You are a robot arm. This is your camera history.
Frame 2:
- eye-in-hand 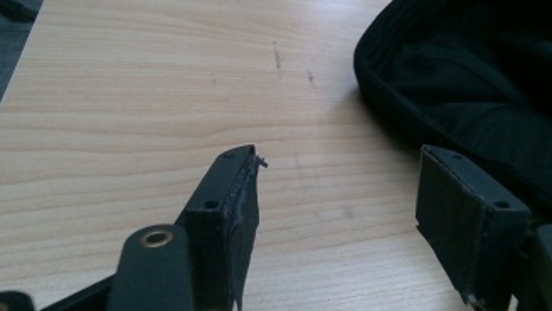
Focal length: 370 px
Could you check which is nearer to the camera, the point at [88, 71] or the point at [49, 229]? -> The point at [49, 229] is closer to the camera.
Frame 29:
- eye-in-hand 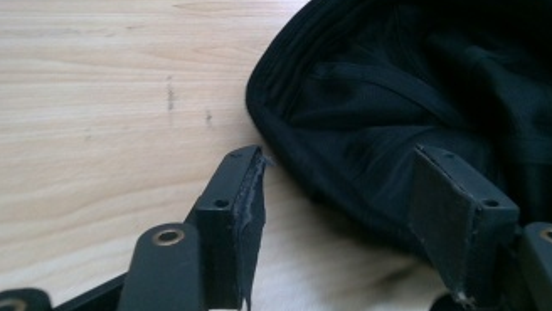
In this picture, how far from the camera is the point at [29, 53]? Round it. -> Estimated at 0.23 metres.
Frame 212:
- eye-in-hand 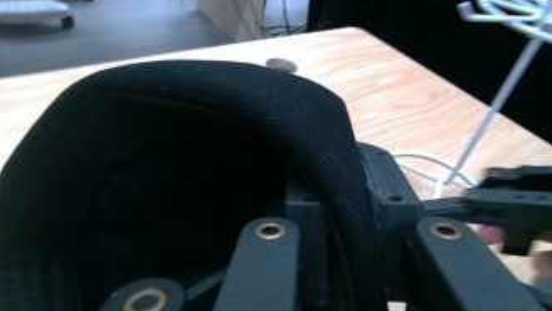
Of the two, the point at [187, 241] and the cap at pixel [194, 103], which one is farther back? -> Probably the point at [187, 241].
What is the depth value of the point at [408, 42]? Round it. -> Roughly 1.18 metres.
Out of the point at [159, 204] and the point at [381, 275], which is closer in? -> The point at [381, 275], I think.
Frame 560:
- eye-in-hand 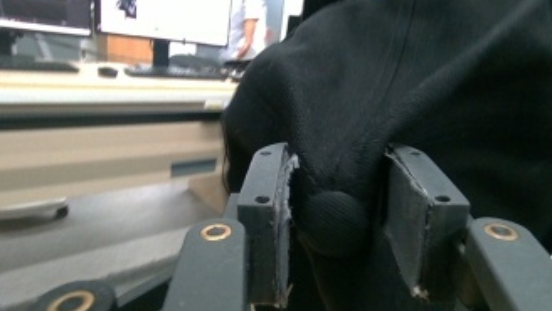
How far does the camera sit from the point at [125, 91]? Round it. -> The depth is 1.32 metres.
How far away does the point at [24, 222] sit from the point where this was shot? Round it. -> Roughly 1.60 metres from the viewpoint.
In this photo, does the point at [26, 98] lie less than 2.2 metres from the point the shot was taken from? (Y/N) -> Y
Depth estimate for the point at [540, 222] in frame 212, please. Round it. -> 0.18 metres.
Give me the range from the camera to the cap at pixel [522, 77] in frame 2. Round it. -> Around 0.24 metres.
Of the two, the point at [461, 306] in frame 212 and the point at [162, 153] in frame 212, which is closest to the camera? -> That's the point at [461, 306] in frame 212.
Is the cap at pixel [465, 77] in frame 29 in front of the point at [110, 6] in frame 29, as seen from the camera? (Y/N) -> Y
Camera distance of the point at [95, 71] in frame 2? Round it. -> Close to 0.21 metres.
